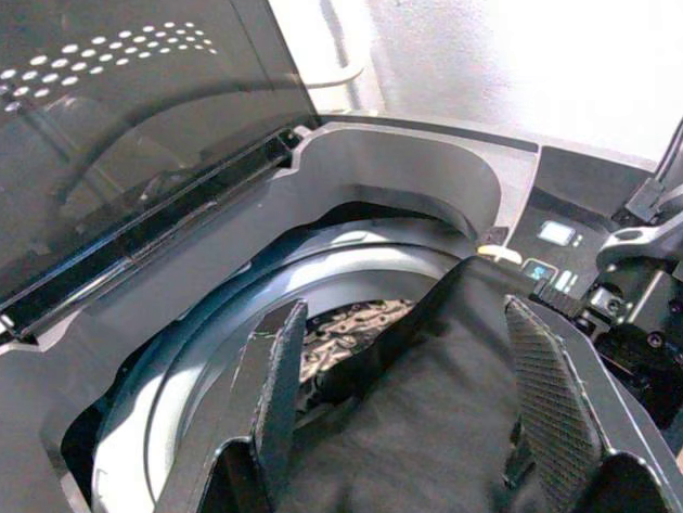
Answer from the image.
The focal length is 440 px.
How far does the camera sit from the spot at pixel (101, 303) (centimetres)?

Maybe 39.5 centimetres.

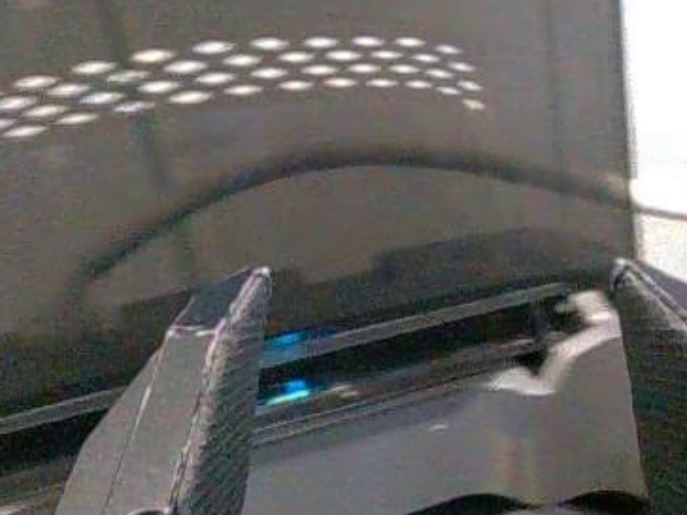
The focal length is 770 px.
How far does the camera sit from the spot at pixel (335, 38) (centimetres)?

Maybe 33.8 centimetres.

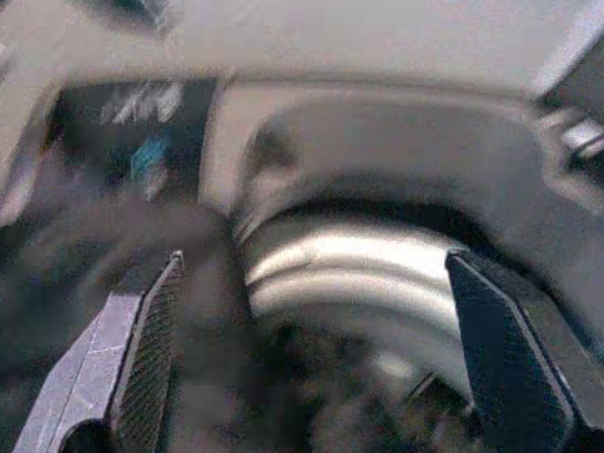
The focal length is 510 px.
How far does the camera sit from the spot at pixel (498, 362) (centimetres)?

Maybe 9.0 centimetres.

